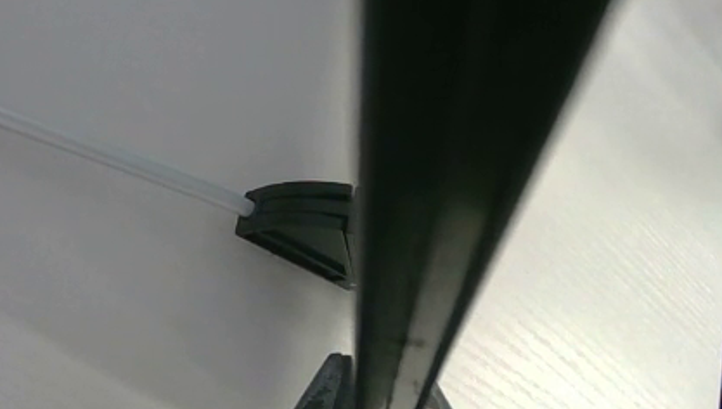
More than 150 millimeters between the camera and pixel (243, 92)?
yes

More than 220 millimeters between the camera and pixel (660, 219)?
yes

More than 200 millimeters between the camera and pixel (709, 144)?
yes

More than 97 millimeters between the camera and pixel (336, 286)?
yes

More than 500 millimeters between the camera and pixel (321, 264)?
no

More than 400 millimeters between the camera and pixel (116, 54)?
no

